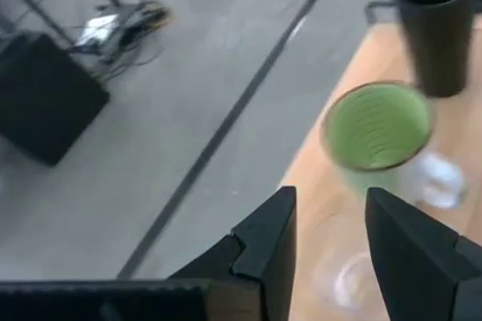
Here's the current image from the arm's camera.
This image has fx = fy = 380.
lateral move to align with the black cup at (438,22) - right: 11.7 cm
forward gap from the gripper tips along the gripper's axis to the black cup at (438,22) - 26.1 cm
